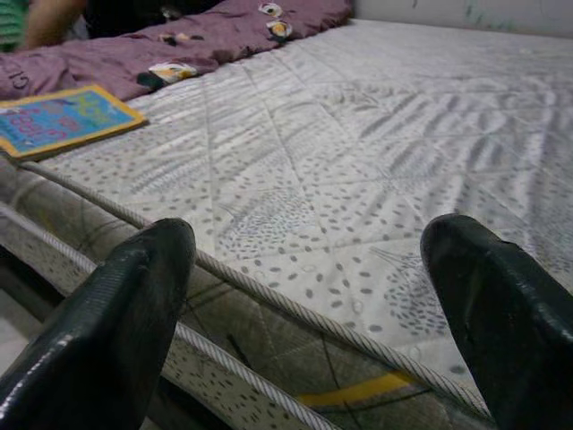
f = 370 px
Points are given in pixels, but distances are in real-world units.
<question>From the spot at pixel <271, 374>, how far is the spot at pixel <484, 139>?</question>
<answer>0.429 m</answer>
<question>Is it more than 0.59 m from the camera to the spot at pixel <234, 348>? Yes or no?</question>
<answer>no</answer>
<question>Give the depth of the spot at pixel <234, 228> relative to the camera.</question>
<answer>0.333 m</answer>
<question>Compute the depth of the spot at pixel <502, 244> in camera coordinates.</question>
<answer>0.075 m</answer>
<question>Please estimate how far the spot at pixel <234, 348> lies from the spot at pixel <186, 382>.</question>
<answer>0.128 m</answer>
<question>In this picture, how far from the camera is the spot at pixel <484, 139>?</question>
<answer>0.503 m</answer>
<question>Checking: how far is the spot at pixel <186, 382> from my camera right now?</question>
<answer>0.376 m</answer>
